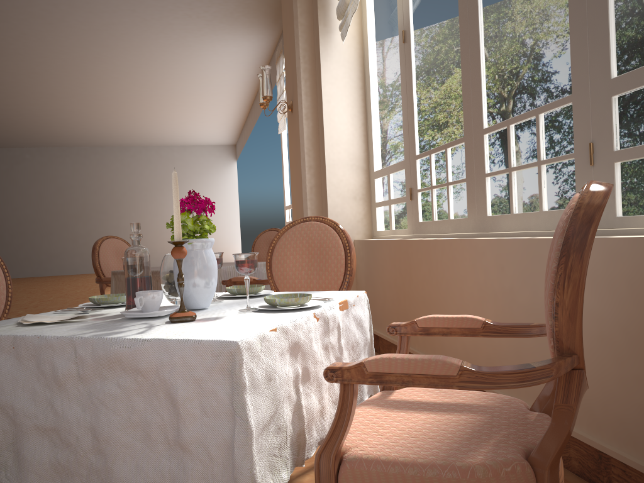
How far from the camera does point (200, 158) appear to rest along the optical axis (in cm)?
1834

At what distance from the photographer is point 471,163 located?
2.78 m

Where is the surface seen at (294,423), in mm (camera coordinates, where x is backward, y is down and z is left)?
(-1138, 358, 57)

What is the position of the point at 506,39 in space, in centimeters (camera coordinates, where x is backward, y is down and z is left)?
(-243, -91, -80)

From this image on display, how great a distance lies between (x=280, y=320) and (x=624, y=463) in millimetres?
1211

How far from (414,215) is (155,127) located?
13134 mm

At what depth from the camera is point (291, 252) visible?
2.29 metres

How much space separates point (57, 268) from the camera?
57.2 feet

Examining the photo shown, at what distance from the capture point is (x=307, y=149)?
446 centimetres

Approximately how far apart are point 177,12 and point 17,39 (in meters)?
2.65

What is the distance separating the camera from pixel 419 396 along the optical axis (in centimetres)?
140

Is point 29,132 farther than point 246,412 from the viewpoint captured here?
Yes

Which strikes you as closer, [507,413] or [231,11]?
[507,413]

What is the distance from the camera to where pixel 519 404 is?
131 cm

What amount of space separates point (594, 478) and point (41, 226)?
60.0 ft

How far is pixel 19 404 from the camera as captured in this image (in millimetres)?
1121

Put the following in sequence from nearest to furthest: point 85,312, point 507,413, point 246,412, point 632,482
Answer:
point 246,412
point 507,413
point 85,312
point 632,482

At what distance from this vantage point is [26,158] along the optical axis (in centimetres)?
1718

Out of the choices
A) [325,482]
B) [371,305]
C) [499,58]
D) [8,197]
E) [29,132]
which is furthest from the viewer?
[8,197]

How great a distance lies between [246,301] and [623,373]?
1.12 meters

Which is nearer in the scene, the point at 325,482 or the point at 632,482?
the point at 325,482

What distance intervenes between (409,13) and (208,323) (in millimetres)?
2892

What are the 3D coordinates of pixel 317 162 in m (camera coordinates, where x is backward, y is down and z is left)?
(-4.48, -0.69, 0.04)
